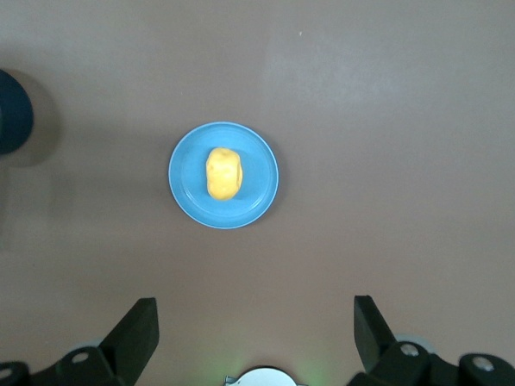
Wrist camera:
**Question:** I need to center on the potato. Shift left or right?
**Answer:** left

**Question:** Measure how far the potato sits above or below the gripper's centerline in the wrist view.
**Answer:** up: 0.02 metres

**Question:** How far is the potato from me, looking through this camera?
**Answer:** 0.57 metres

